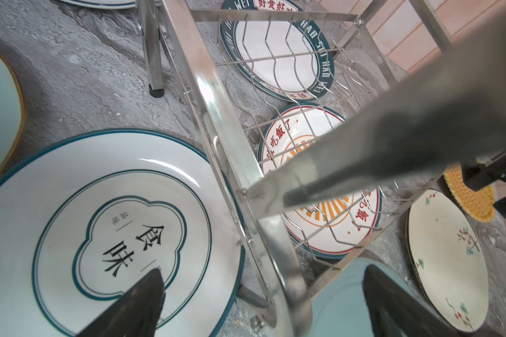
If this image were split down the middle into two tiles, which tile would hold the part of the plate at pixel (111,207), right or left?
(A) left
(B) right

A

Where, right or left, would the plate at pixel (111,207) be in a top-bottom flipped copy of the picture?
(A) left
(B) right

A

